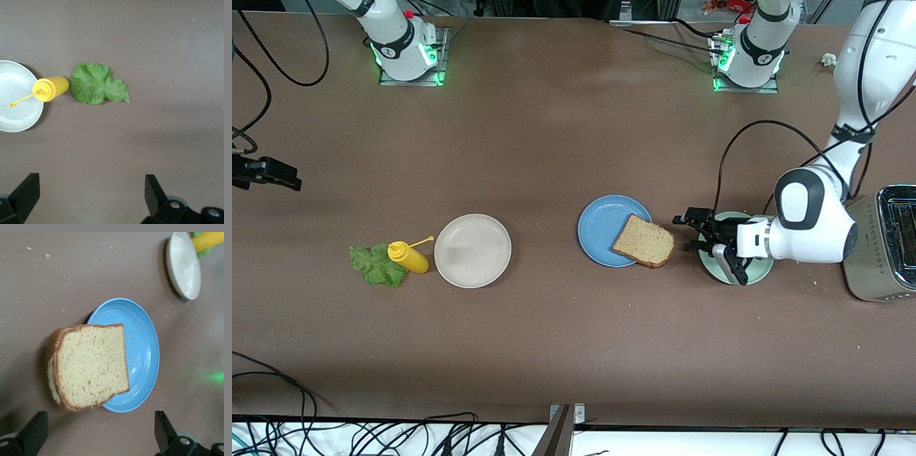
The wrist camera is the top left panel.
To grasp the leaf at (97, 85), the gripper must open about 10 centimetres.
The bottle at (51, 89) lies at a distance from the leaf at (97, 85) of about 16 centimetres.
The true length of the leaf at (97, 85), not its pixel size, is 15 centimetres.
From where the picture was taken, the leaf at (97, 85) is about 49 centimetres away.
